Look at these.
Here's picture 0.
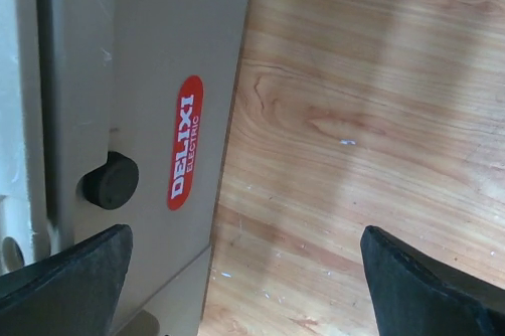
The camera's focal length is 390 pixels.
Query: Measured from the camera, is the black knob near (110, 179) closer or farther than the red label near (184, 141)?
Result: closer
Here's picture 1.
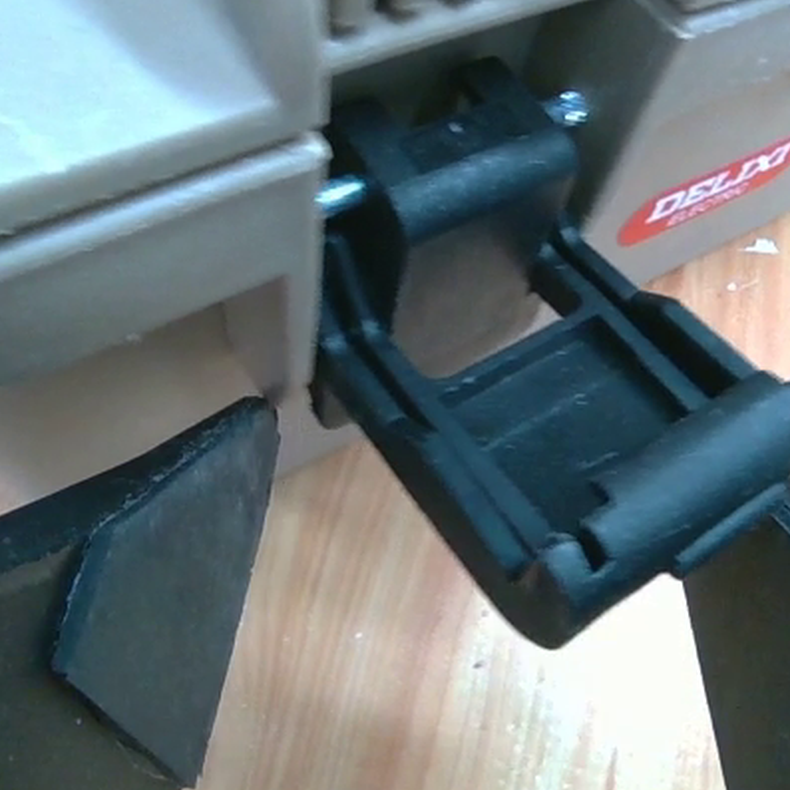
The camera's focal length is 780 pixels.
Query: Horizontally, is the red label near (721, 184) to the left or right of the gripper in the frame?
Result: right
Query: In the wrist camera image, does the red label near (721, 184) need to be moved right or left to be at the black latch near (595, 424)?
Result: left
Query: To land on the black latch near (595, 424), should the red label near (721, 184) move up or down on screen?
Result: down
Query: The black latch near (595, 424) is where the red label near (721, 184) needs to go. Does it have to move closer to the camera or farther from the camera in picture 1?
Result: closer
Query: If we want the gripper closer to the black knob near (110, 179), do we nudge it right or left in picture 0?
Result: left
